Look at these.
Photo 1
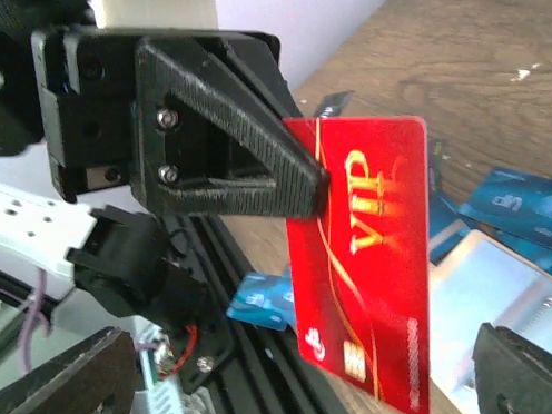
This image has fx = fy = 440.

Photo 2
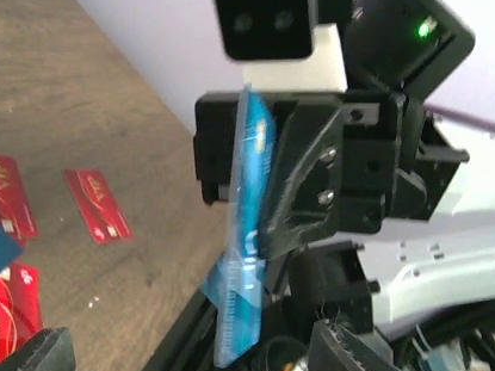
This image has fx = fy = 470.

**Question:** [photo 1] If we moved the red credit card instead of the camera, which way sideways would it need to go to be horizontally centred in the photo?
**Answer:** Left

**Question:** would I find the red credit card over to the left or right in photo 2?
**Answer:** Left

